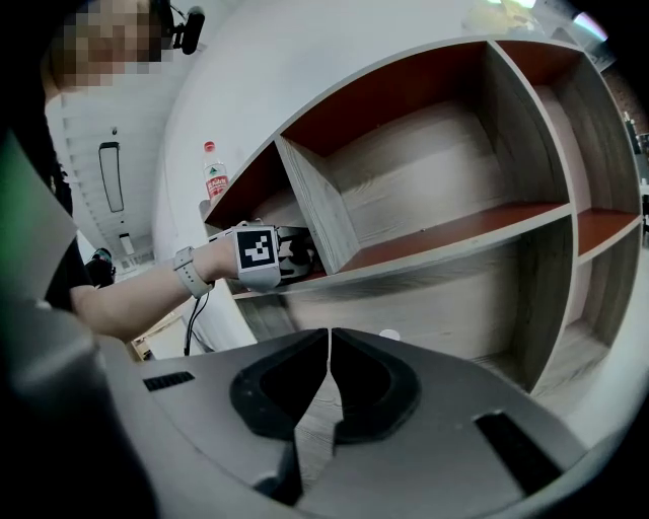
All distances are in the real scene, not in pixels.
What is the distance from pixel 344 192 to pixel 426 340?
374 mm

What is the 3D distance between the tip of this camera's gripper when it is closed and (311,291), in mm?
298

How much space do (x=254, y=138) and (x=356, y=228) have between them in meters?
0.381

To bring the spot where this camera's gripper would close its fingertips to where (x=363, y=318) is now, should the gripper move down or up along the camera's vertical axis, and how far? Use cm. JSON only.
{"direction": "down", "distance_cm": 9.8}

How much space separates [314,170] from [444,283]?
309 millimetres

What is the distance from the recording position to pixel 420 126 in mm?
192

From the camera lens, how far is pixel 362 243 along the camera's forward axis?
30.3 centimetres

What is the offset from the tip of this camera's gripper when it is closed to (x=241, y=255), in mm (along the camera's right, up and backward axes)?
(-89, 53, -55)

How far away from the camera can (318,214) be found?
20.4cm

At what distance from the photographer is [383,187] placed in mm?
255

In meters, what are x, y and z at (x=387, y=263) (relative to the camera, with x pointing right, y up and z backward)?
(0.066, -0.007, -0.158)

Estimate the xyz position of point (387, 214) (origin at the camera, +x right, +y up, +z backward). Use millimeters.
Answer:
(113, 77, -265)

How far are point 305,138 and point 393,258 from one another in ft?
0.718

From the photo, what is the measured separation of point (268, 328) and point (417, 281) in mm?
412

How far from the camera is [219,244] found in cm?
17.3

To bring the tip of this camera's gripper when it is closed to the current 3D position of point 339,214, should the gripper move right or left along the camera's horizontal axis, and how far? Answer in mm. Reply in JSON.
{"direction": "right", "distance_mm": 29}

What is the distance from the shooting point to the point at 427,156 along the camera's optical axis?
205 mm

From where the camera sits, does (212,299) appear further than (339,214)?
Yes

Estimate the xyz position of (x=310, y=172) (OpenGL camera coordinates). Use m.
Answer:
(-0.024, 0.128, -0.217)

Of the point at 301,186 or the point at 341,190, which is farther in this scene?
the point at 341,190

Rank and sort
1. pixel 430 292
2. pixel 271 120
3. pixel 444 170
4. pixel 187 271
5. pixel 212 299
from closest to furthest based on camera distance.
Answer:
pixel 187 271, pixel 444 170, pixel 430 292, pixel 271 120, pixel 212 299

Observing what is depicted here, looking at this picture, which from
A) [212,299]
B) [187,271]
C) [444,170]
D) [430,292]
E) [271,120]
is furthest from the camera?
[212,299]

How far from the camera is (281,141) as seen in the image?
6.87 inches

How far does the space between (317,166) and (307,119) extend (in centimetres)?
8.8

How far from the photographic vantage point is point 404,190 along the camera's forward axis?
0.240 m

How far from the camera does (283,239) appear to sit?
0.886 ft

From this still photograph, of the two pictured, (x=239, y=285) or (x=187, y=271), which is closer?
(x=187, y=271)
